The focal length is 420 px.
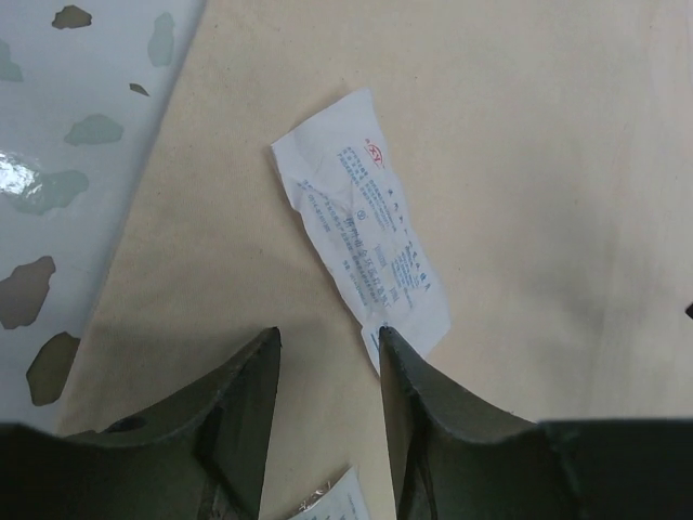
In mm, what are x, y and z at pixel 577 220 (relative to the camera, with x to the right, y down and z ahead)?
(146, -28, 272)

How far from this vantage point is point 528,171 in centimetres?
23.9

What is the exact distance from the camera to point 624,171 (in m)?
0.311

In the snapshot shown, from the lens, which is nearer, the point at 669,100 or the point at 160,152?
the point at 160,152

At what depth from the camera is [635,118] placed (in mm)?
319

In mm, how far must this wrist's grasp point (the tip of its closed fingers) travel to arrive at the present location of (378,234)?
41

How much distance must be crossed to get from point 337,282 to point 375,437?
7.2 cm

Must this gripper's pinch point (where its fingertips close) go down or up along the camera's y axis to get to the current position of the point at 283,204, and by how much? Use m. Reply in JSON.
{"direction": "up", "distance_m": 0.046}

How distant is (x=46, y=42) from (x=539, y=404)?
11.05 inches

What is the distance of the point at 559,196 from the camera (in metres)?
0.259

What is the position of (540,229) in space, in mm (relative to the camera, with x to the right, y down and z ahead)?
(110, -20, 248)

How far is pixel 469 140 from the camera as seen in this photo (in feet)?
0.685

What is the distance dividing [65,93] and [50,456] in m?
0.115

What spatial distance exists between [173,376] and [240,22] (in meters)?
0.118

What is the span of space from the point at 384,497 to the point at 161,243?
0.142 metres

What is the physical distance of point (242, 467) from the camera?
8.7 centimetres

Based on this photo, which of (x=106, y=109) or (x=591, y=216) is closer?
(x=106, y=109)

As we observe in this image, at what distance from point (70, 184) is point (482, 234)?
176 mm

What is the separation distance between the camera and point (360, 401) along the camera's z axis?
0.174m

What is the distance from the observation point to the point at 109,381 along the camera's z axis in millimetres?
121

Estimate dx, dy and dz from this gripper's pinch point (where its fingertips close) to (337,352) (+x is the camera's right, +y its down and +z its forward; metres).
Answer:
(0.002, 0.011, 0.018)

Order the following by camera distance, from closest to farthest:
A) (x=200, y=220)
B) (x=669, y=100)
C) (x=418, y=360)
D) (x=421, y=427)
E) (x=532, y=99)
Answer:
1. (x=421, y=427)
2. (x=418, y=360)
3. (x=200, y=220)
4. (x=532, y=99)
5. (x=669, y=100)

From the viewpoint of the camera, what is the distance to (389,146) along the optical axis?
0.586 ft

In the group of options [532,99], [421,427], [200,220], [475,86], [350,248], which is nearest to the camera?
[421,427]

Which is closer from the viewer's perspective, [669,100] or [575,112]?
[575,112]

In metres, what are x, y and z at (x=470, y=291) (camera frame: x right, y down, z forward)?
(0.059, 0.014, 0.213)

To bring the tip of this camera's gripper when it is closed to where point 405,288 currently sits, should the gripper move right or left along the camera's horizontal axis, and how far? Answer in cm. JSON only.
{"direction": "right", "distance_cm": 3.0}
